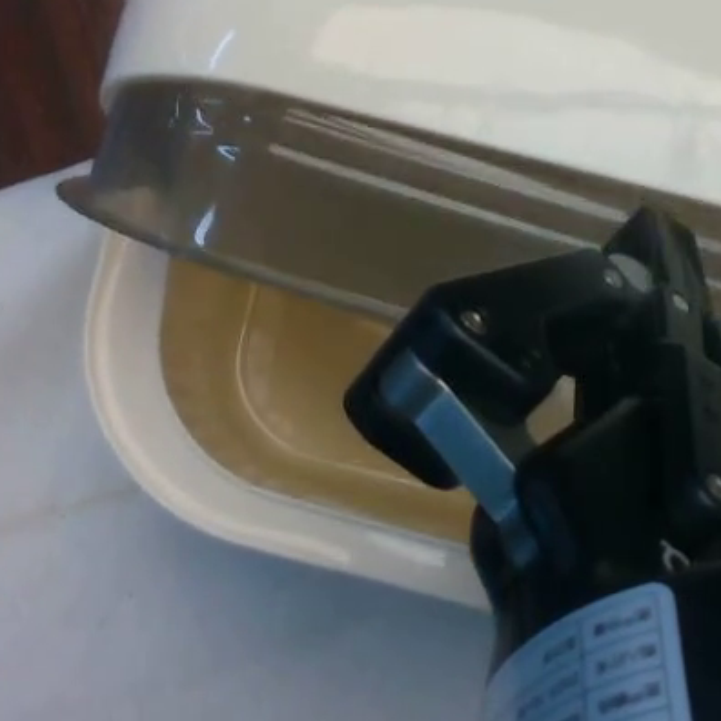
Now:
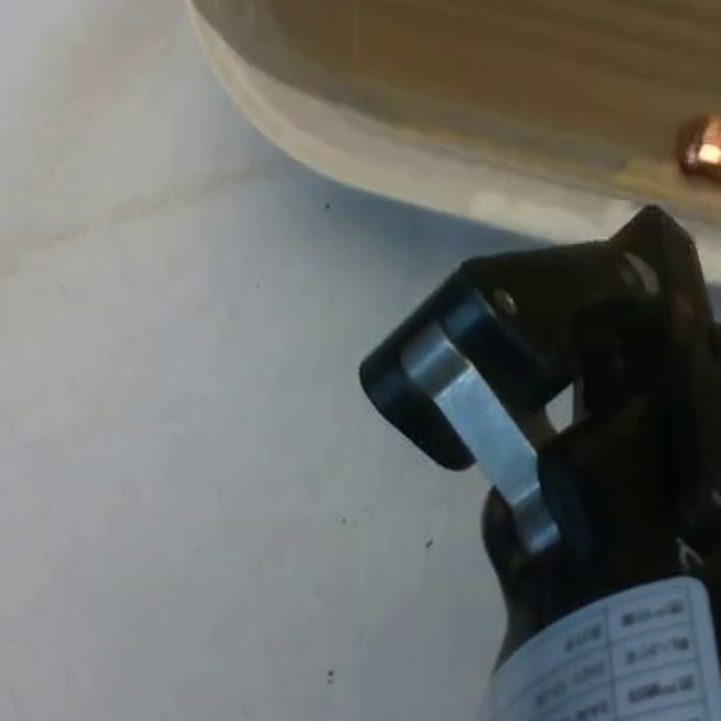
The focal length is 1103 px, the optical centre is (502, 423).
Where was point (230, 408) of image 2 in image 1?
[88, 717]
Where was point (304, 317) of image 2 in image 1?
[169, 627]
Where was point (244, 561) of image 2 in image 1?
out of view
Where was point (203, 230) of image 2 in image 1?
[73, 544]
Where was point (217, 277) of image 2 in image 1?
[84, 589]
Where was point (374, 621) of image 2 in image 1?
out of view
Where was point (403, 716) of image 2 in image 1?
out of view
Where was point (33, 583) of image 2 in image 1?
out of view
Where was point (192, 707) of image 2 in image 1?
out of view
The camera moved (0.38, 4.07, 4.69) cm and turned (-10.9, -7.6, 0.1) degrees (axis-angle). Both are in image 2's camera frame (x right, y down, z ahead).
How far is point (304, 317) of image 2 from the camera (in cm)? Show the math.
In image 1: (169, 627)
Lens distortion: small
With the camera's turn undone = (169, 627) rotated by (10.9, 7.6, -0.1) degrees = (328, 412)
Disparity in y = 412 - 317 = 95 px
Pixels from centre = 412 - 423 = -11 px
Depth = (focal length · move down - pixels from centre · move ahead) / disparity = (1103 · 4.07 - (-11) · 4.69) / 95 = (4489.21 - (-51.59)) / 95 = 4540.8 / 95 = 47.8 cm
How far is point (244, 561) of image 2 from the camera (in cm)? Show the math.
In image 1: out of view, so can't triangulate
Estimated depth ≈ 50.9 cm
